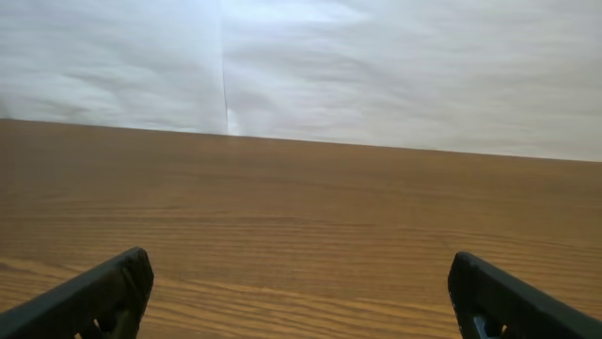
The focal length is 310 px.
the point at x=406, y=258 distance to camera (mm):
364
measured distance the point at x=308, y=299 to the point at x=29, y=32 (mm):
746
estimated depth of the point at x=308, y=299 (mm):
309
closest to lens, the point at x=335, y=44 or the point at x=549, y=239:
point at x=549, y=239
